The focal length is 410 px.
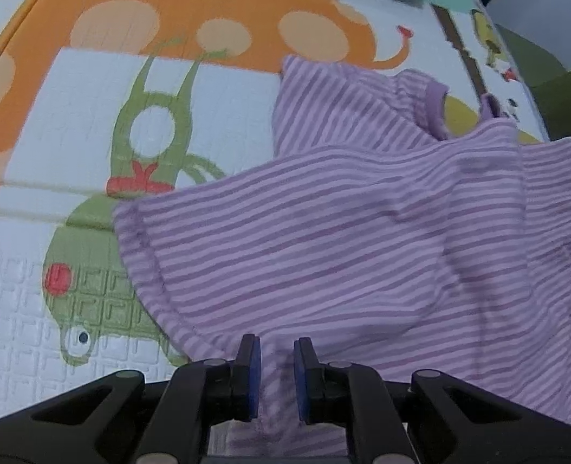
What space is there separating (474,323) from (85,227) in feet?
0.858

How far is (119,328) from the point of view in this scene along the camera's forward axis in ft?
0.678

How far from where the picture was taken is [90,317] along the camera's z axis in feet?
0.668

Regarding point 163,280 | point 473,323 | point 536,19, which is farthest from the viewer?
point 536,19

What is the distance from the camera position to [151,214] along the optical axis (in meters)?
0.232

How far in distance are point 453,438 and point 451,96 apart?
0.401m

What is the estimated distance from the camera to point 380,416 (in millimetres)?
73

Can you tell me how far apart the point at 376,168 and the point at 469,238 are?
80mm

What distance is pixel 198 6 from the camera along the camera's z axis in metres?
0.332

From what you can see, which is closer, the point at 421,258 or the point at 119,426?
the point at 119,426

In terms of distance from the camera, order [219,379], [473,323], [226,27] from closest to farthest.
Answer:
[219,379] < [473,323] < [226,27]

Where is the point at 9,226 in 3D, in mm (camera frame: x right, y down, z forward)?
(-170, -5, 207)

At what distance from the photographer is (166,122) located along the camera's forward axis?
27.0 cm

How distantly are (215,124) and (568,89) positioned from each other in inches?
45.28

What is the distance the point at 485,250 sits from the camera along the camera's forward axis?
0.252 metres

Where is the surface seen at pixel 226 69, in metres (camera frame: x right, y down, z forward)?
(-0.047, -0.132, 0.306)

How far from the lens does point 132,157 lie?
0.827ft

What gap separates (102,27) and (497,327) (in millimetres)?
391

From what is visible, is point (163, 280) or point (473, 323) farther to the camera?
point (473, 323)

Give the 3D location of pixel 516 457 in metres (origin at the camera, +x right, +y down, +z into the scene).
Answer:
(0.040, 0.038, 0.053)

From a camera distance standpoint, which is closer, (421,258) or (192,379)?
(192,379)

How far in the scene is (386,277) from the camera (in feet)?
0.797

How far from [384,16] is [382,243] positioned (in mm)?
326
